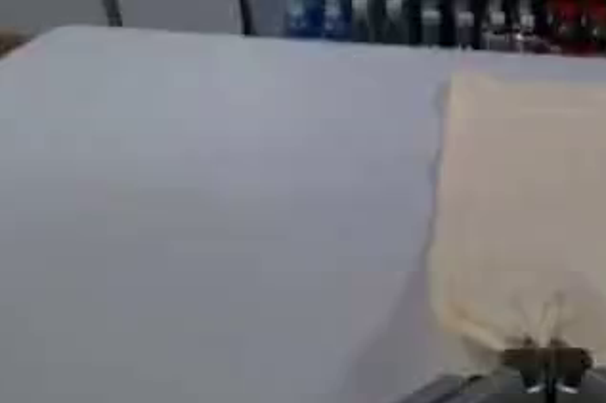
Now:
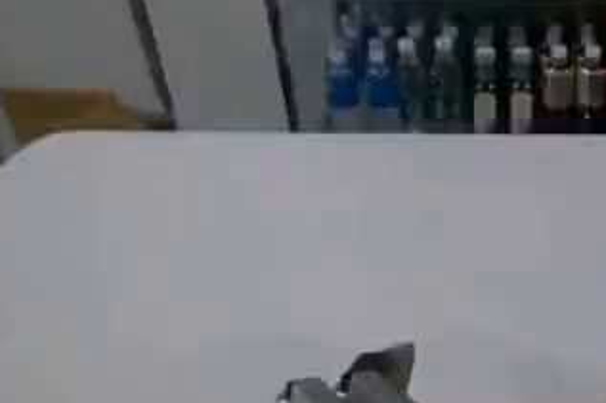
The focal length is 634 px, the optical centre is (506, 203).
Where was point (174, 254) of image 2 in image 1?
[174, 102]
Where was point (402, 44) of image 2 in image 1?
[356, 3]
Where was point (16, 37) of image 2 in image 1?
out of view
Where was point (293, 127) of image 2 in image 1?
hidden
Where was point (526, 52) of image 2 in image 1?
[469, 17]
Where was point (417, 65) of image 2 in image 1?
[369, 23]
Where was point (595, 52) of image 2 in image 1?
[530, 21]
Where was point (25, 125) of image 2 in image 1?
out of view
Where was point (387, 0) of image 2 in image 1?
out of view
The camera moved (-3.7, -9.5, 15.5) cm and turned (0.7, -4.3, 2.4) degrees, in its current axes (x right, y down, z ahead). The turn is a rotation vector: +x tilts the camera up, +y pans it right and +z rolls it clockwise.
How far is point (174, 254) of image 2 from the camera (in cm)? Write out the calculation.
Match in image 1: (174, 102)
Lens distortion: small
Without the rotation = (174, 102) rotated by (-0.7, 4.3, -2.4) degrees = (229, 126)
Disparity in y = 126 − 254 = -128 px
Pixels from centre = 126 − 203 = -77 px
Depth = (focal length × move down − pixels from centre × move ahead) ÷ disparity = (634 × (-9.5) − (-77) × 15.5) ÷ (-128) = (-6023 − (-1193.5)) ÷ (-128) = -4829.5 ÷ (-128) = 37.7 cm
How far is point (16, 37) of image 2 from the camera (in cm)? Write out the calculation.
Match in image 1: out of view, so can't triangulate
Depth by eye ≈ 185.6 cm
